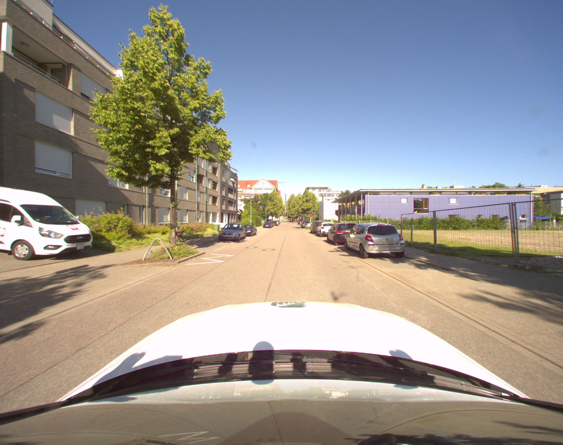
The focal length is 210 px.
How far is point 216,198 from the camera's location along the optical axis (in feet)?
137

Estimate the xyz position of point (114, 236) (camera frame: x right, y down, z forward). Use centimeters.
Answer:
(-1011, 90, 1248)

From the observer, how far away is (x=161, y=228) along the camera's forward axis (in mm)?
18861

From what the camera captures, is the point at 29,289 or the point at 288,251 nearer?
the point at 29,289

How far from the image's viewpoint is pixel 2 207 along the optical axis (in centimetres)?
747

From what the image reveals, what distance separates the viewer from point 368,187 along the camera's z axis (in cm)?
3909

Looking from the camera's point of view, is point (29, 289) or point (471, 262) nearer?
point (29, 289)

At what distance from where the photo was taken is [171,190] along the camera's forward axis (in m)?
9.17

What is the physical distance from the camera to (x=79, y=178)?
47.2ft

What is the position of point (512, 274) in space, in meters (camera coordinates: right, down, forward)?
(6.10, 1.41, 5.66)

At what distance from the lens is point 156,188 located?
29.2 ft

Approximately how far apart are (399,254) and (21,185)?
1927 centimetres

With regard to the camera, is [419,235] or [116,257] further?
[419,235]

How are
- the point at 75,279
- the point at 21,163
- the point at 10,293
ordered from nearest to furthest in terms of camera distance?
the point at 10,293 < the point at 75,279 < the point at 21,163

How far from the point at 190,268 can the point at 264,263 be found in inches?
101

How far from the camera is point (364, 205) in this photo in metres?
39.1

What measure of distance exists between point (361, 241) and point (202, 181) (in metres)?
32.1

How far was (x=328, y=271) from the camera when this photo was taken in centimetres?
670

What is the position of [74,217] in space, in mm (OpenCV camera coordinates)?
(-8961, -151, 8949)

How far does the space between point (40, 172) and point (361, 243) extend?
18.3m

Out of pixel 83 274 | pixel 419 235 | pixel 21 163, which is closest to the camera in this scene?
pixel 83 274

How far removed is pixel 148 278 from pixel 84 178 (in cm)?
1415

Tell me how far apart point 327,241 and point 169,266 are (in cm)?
1203
